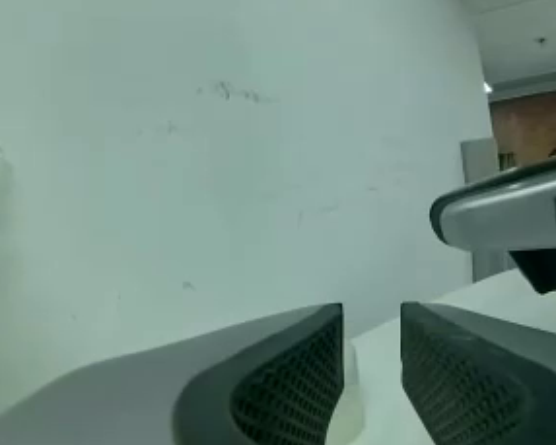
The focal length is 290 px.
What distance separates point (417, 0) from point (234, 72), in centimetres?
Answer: 85.0 centimetres.
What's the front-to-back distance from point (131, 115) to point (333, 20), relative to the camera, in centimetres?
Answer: 17.5 centimetres.
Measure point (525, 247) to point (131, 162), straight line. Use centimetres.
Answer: 30.0 centimetres.
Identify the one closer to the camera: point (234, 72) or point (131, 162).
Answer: Point (131, 162).
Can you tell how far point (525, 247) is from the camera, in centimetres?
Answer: 10.0 centimetres.
